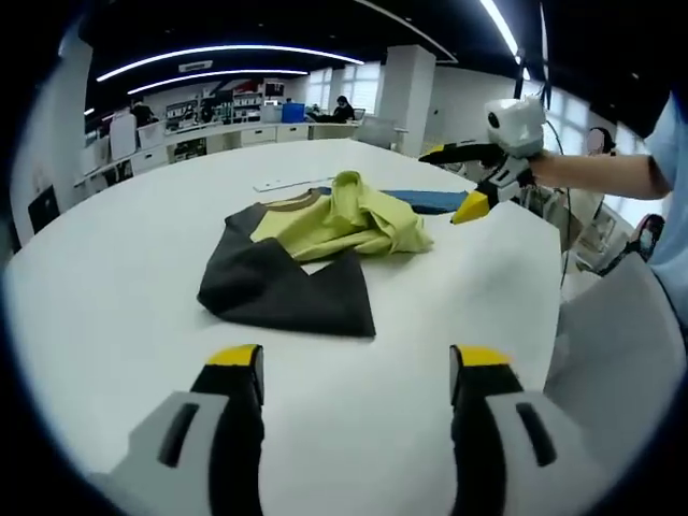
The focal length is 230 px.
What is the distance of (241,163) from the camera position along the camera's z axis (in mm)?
624

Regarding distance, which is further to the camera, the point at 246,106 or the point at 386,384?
the point at 246,106

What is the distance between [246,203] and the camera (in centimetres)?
39.8

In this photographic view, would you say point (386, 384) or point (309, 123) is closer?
point (386, 384)

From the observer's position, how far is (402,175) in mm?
649

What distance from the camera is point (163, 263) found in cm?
23.9

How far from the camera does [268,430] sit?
122mm

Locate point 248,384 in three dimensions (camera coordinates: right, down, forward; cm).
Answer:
(-4.3, 5.4, 7.4)

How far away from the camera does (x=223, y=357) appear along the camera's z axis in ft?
0.289

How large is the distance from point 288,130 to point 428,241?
2.373 m

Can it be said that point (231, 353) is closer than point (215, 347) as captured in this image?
Yes

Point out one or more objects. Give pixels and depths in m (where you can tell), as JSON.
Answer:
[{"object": "white table", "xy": [109, 281]}, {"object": "crumpled garment", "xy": [324, 242], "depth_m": 0.302}]

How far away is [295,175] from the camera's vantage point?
54.4 cm

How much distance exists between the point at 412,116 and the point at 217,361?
177.82 inches

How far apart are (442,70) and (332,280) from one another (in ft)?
18.392

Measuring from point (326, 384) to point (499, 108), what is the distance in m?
0.345

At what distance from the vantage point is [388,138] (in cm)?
271.4

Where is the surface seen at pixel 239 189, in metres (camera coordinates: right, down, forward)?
(-0.260, -0.145, 0.452)
